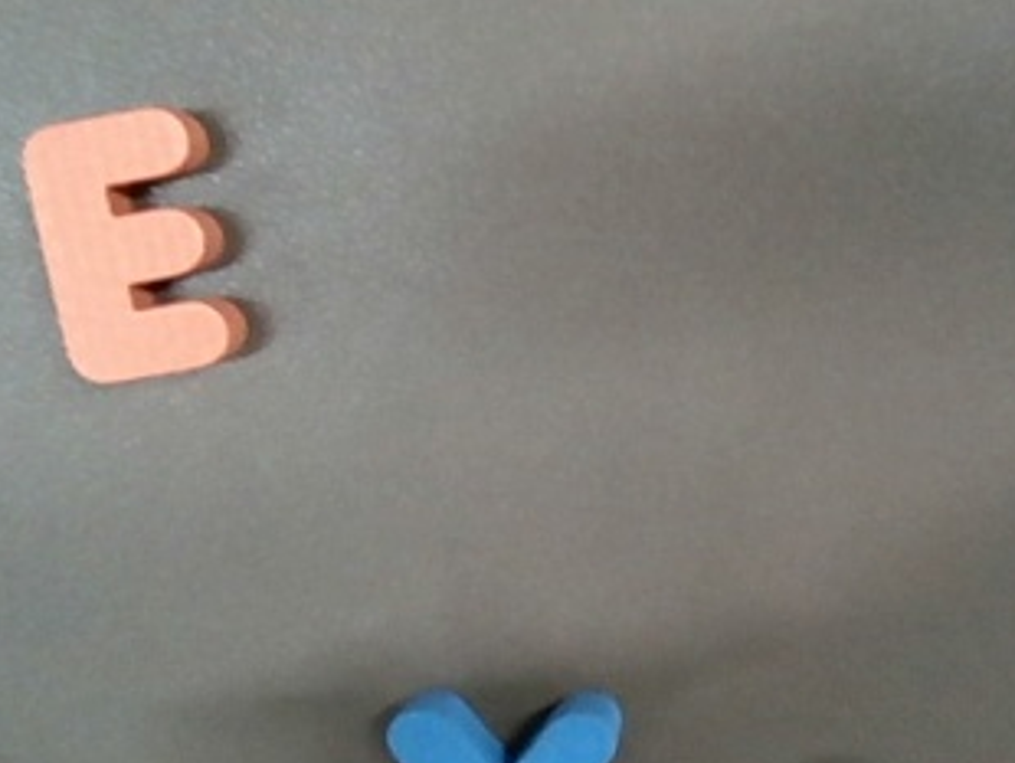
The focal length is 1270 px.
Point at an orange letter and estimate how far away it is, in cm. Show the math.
Pixel: (122, 335)
Edge pixels: (109, 117), (160, 374)
Apparent span = sqrt((160 - 109)^2 + (374 - 117)^2) = 262 px
True span: about 3.1 cm
Distance = focal length * true span / apparent span = 1270 * 3.1 / 262 = 15.0 cm
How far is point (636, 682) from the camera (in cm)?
16.7
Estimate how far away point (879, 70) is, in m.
0.156
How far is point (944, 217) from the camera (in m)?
0.158
